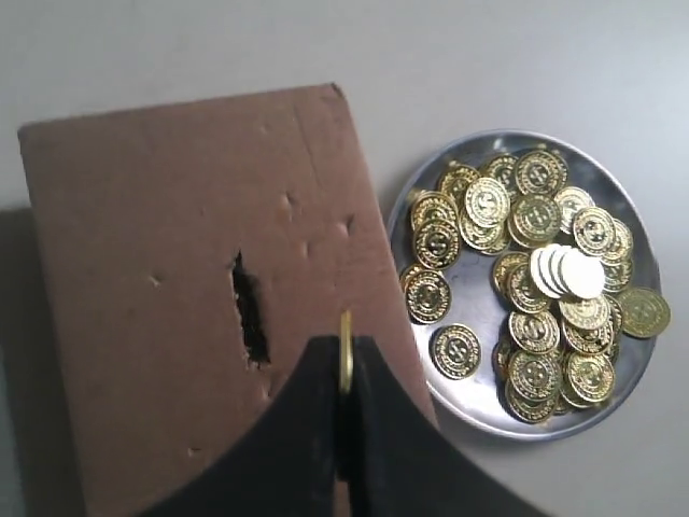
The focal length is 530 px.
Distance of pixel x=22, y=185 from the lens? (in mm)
around 293 millimetres
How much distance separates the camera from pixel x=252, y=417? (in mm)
around 202 millimetres
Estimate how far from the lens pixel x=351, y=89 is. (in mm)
around 355 millimetres
